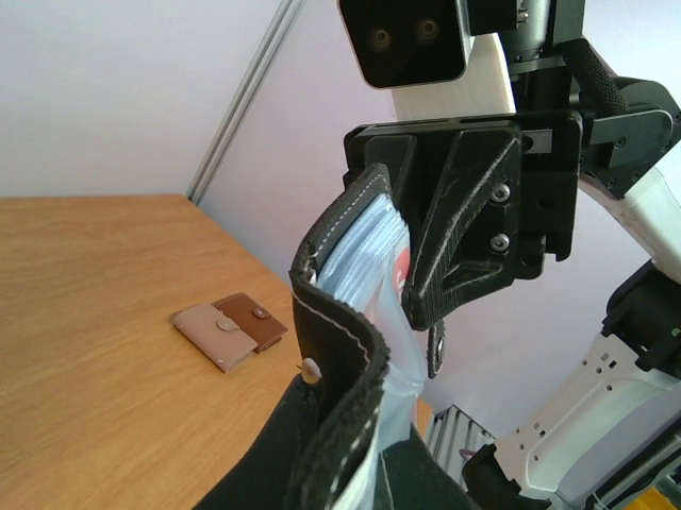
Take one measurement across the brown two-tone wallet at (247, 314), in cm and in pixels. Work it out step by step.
Physical size ≈ 11.1 cm
Edges: (230, 295), (274, 343)
Apparent size = √((274 - 230)² + (343 - 295)²) = 65 px
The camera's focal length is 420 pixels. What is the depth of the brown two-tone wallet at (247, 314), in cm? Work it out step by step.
Depth = focal length × physical size / apparent size = 420 × 11.1 / 65 = 71.7 cm
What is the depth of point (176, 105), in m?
0.764
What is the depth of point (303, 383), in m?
0.086
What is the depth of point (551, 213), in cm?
17.5
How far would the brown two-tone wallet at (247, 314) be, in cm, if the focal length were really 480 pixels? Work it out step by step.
Depth = focal length × physical size / apparent size = 480 × 11.1 / 65 = 82.0 cm
